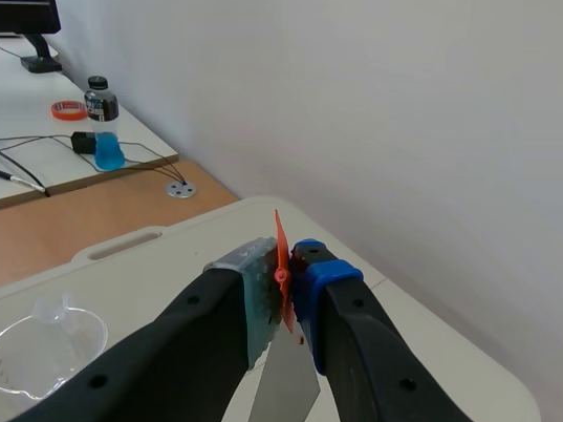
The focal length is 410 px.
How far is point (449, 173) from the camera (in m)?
0.645
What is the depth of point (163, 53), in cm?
104.6
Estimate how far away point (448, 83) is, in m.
0.591
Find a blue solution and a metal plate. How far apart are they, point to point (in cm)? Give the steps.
Blue solution: pixel (108, 152), depth ≈ 101.9 cm
Metal plate: pixel (178, 190), depth ≈ 103.6 cm
Gap in the image plane ≈ 19.6 cm
Depth gap = 103.6 − 101.9 = 1.7 cm
Distance = √(gap in the image plane² + depth gap²) = √(19.6² + 1.7²) = 19.7 cm
